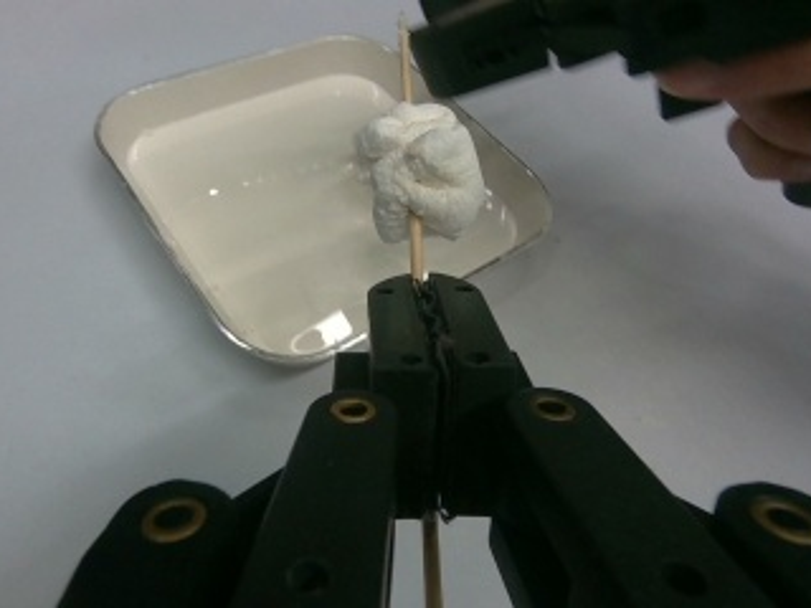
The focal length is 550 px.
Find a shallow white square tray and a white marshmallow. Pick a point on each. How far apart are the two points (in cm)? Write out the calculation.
Shallow white square tray: pixel (226, 138), depth ≈ 24.9 cm
White marshmallow: pixel (416, 148), depth ≈ 13.6 cm
Gap across the image ≈ 8.5 cm
Depth gap = 24.9 - 13.6 = 11.3 cm
Distance = √(gap across the image² + depth gap²) = √(8.5² + 11.3²) = 14.1 cm
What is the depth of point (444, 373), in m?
0.08
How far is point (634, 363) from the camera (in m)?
0.22
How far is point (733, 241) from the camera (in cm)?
26.5
